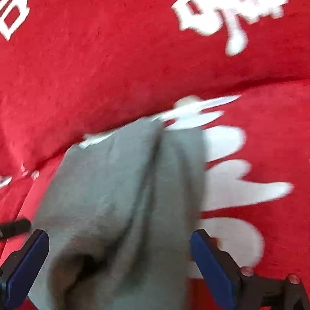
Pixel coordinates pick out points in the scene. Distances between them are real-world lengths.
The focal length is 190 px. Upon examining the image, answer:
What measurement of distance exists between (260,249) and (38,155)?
0.460 m

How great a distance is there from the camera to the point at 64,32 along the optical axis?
23.9 centimetres

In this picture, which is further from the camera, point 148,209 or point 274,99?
point 274,99

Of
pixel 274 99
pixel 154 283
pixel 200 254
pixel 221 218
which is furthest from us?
pixel 274 99

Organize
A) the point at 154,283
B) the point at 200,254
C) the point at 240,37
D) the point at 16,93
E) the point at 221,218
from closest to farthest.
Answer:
the point at 200,254 < the point at 154,283 < the point at 221,218 < the point at 240,37 < the point at 16,93

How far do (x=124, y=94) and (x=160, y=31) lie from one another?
109mm

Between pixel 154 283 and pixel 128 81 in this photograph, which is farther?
pixel 128 81

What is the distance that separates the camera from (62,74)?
0.887ft

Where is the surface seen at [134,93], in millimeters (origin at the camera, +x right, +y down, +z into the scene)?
(-27, -91, 271)

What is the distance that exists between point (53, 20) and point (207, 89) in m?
0.274

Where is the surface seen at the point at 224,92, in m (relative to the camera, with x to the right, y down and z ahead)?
(0.119, -0.104, 0.294)

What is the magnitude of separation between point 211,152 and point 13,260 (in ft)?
0.734

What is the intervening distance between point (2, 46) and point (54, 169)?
321mm

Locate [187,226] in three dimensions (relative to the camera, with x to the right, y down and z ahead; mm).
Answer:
(32, 64, 167)

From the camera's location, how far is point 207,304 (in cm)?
11.6

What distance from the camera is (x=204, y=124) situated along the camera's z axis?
0.905ft

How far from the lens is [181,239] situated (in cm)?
15.8

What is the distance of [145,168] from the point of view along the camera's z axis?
0.708 ft

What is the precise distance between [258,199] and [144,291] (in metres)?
0.133

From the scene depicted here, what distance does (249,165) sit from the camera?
7.62 inches

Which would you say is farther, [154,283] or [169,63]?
[169,63]

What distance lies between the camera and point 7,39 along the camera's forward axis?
24.5cm

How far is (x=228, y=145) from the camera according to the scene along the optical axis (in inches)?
8.94
